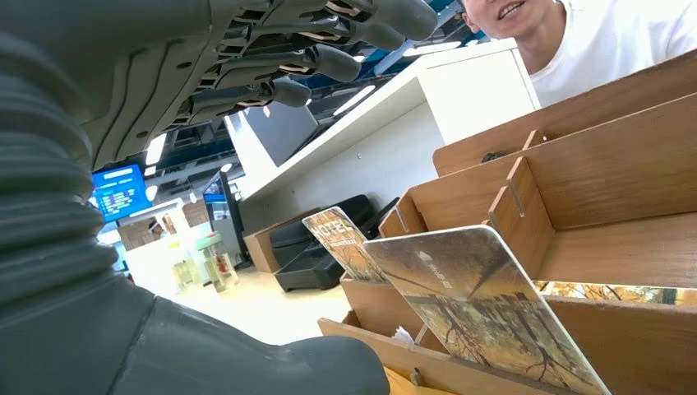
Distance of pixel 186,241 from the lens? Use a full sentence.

The distance from the camera to pixel 186,241 is 131.2 centimetres.

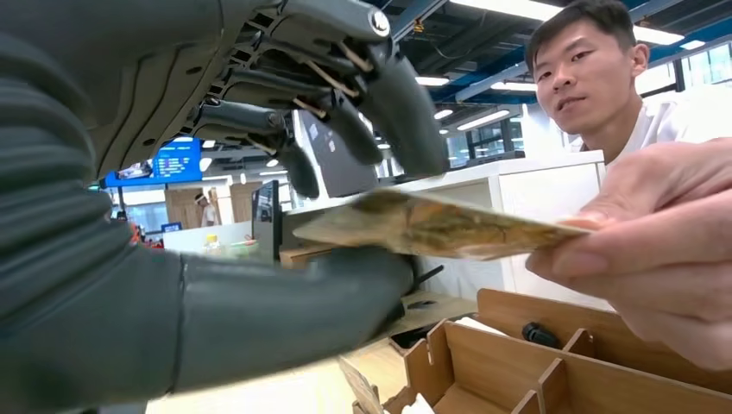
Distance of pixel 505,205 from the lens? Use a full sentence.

The distance from the camera to pixel 505,205 is 39.9 centimetres.

